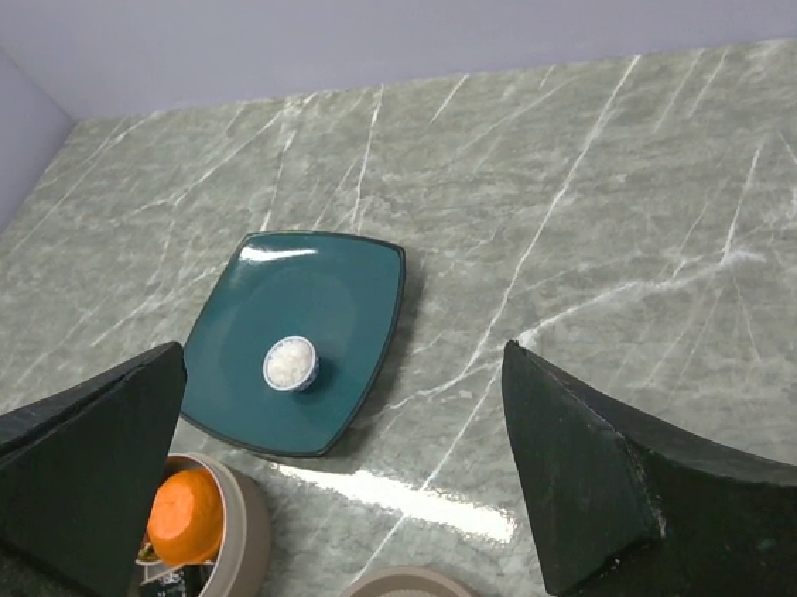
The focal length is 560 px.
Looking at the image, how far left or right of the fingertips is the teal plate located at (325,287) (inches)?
Left by 1.0 inches.

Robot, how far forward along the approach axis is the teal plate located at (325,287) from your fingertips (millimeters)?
Around 209 millimeters.

